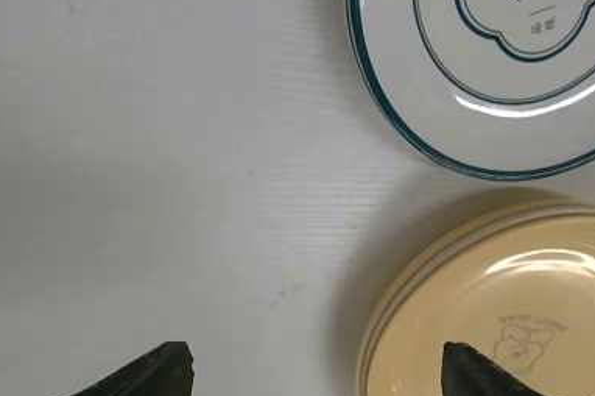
Prompt: Which way, up or down in the image, would the white plate located at 524,33 have to slide to end up at the yellow plate located at 589,306?
(1) up
(2) down
Response: (2) down

Prompt: Would going 6 cm forward leave the gripper's fingertips short of the yellow plate located at 589,306?
(1) No
(2) Yes
Response: (2) Yes

Prompt: Would a 45 cm advance of the gripper leave its fingertips short of the spot where they're even with the white plate located at 524,33?
(1) No
(2) Yes
Response: (1) No

Prompt: In this photo, is the white plate located at 524,33 on the right or the left side of the gripper?
(1) right
(2) left
Response: (1) right

